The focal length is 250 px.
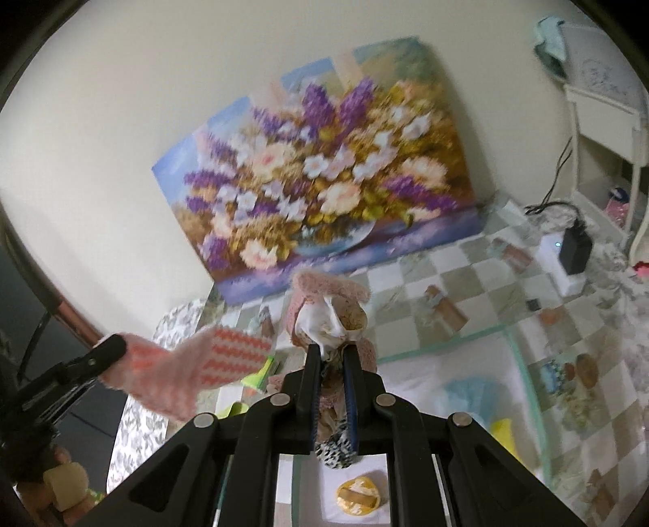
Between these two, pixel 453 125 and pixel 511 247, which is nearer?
pixel 453 125

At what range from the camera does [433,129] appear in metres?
0.335

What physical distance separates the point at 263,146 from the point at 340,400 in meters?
0.425

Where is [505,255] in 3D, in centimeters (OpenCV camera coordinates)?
(31.0, -5.4, 35.6)

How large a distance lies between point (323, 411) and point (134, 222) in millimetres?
735

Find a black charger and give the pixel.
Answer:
(574, 247)

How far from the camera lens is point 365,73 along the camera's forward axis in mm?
297

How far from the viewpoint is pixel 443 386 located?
27.3 cm

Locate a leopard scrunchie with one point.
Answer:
[337,446]

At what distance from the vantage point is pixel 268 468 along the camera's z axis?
0.052 meters

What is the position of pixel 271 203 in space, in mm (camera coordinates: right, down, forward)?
(-108, -155, 444)

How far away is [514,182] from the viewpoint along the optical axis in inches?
16.45

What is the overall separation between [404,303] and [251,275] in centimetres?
33.3

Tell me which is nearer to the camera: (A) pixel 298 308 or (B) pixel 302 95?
(A) pixel 298 308

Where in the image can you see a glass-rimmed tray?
(446, 345)

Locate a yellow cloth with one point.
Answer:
(503, 438)

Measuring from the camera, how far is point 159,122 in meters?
0.362

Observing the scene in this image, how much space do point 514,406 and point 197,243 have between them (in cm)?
64.6

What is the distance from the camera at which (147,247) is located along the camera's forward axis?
0.600 metres

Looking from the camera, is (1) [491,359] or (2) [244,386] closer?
(1) [491,359]

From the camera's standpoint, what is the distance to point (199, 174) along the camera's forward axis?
42.0cm
